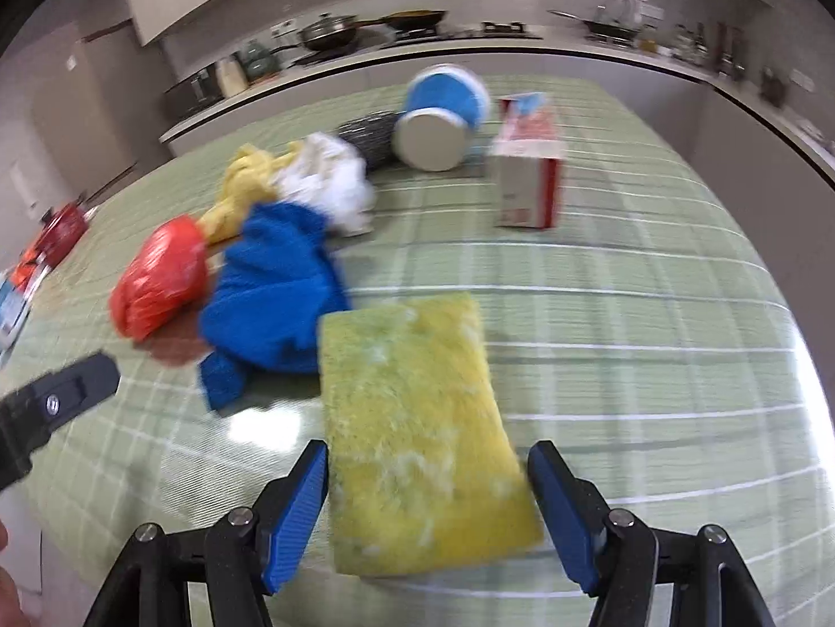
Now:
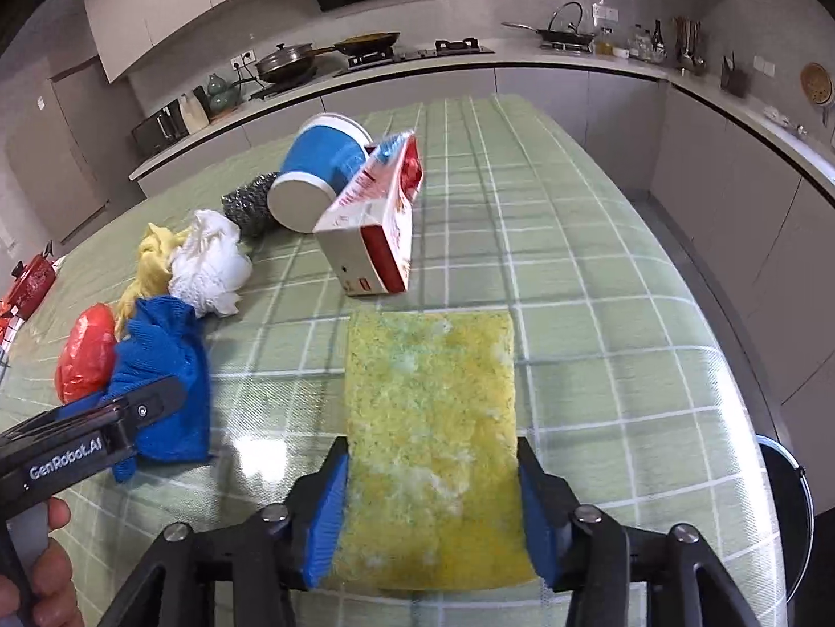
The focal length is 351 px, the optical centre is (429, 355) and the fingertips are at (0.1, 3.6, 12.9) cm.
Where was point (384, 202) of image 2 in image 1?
[552, 142]
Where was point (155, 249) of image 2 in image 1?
[254, 168]
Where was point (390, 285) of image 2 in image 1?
[550, 219]
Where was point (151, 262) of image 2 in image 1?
[251, 179]
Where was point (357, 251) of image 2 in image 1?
[530, 180]
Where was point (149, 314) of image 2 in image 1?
[277, 217]
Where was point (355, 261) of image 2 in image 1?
[526, 190]
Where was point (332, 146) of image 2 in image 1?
[459, 93]
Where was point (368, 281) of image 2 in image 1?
[528, 212]
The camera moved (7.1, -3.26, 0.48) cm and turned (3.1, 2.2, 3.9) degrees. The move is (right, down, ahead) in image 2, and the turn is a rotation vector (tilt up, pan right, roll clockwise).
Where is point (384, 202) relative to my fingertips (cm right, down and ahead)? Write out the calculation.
Same point in image 1: (552, 142)
Lens distortion: too large to triangulate
Estimated depth ≈ 14.9 cm
Right of the camera ≈ -2.1 cm
Down from the camera ≈ -7.0 cm
From the fingertips = (right, down, depth) − fingertips = (-2.1, -7.0, 14.9) − (0.1, 3.6, 12.9) = (-2.2, -10.6, 2.0) cm
Between the fingers? no
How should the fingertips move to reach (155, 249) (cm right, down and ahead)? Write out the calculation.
Same point in image 1: (254, 168)
Lens distortion: too large to triangulate
Estimated depth ≈ 20.5 cm
Right of the camera ≈ -21.8 cm
Down from the camera ≈ -8.4 cm
From the fingertips = (right, down, depth) − fingertips = (-21.8, -8.4, 20.5) − (0.1, 3.6, 12.9) = (-21.9, -12.0, 7.6) cm
Between the fingers? no
